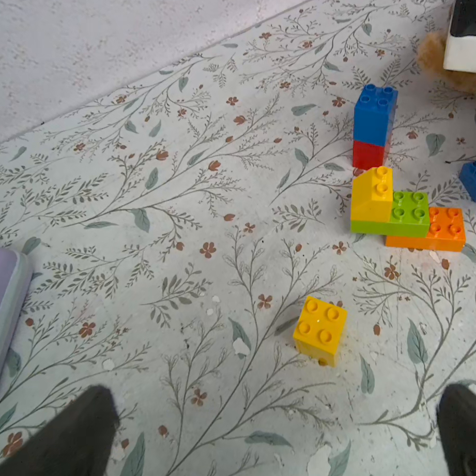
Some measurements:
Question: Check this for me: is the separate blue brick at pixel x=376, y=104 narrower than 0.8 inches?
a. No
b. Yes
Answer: a.

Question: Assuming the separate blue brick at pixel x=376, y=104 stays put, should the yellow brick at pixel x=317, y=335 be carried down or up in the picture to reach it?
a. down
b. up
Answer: b.

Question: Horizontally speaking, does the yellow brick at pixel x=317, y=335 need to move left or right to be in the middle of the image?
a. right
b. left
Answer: b.

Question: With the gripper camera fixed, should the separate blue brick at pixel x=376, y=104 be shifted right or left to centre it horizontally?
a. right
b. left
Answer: b.

